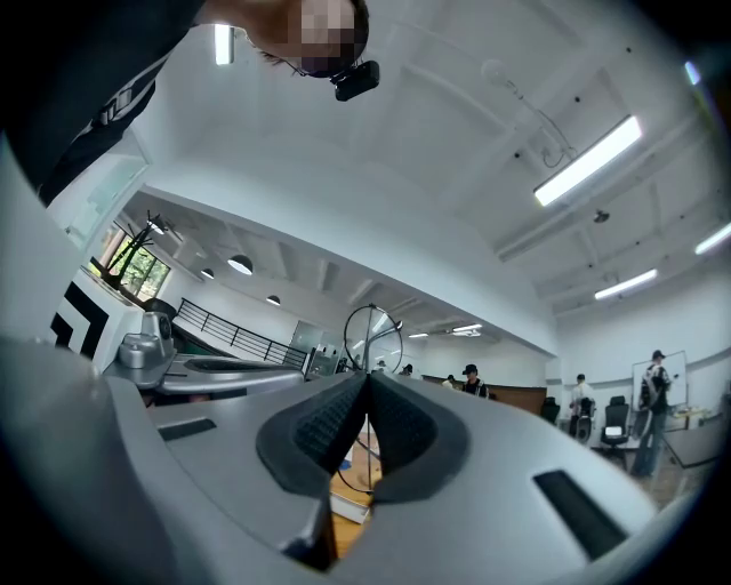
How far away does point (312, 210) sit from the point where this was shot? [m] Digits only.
1.591

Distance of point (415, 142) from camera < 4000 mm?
yes

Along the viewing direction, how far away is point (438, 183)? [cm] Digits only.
197.0

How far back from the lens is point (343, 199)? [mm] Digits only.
1764

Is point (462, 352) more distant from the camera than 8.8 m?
no

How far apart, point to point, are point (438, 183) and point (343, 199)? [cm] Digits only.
128.3

